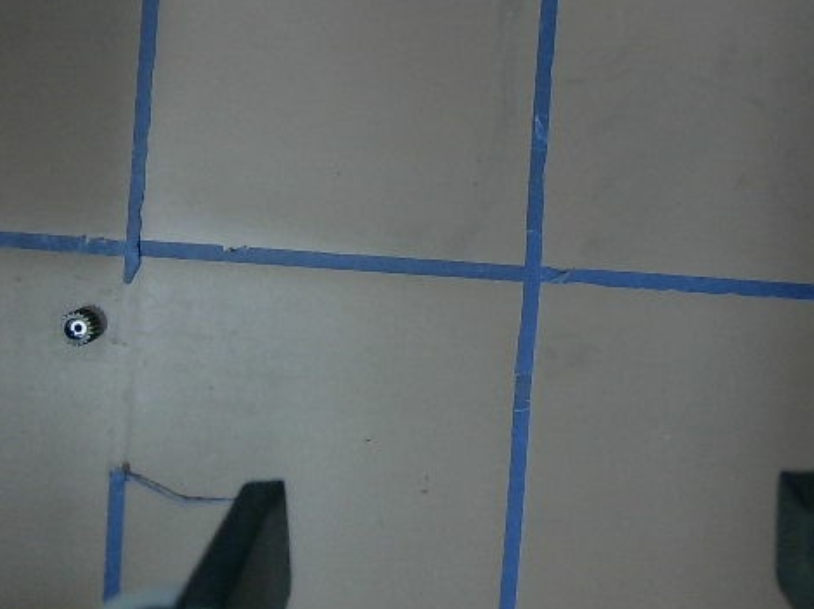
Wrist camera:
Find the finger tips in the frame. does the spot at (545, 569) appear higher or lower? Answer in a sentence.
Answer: In the frame, the spot at (545, 569) appears lower than the finger tips.
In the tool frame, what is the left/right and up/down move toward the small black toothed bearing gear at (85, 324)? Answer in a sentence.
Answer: It's 9.7 in left and 2.0 in down in the gripper's frame.
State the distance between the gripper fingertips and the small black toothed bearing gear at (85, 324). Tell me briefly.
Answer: About 16.2 in.
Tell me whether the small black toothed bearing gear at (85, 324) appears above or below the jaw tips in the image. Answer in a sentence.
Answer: The small black toothed bearing gear at (85, 324) appears above the jaw tips in the image.
